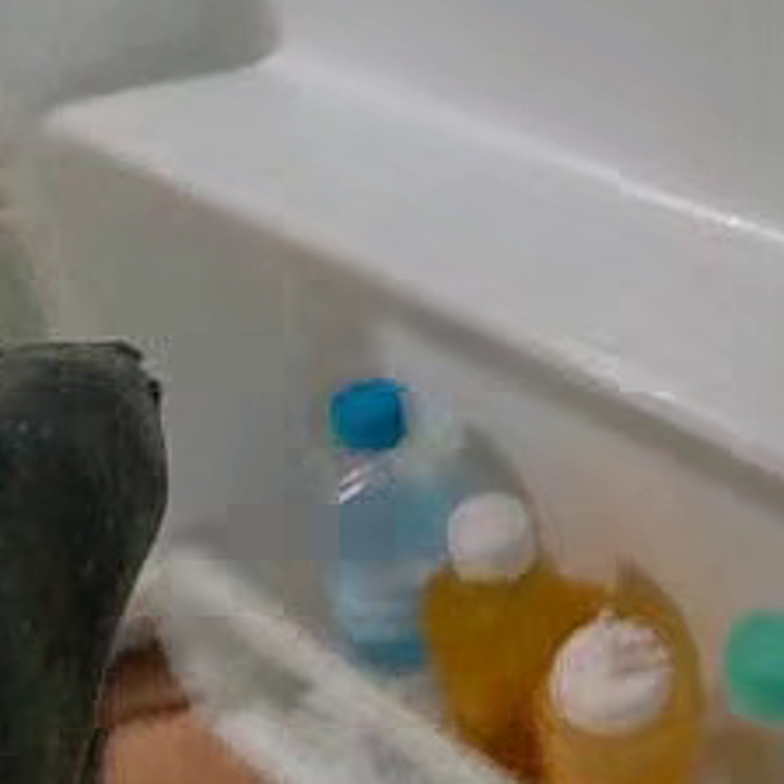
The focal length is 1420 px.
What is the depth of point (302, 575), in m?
0.618
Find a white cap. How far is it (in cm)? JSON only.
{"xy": [614, 666], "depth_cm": 47.7}
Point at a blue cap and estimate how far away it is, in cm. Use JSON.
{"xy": [362, 407], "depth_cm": 52.0}
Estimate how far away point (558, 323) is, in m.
0.357
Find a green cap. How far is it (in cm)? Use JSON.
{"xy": [768, 649], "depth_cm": 41.5}
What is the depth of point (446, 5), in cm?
41.0
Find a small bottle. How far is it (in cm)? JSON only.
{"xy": [502, 607], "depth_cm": 49.9}
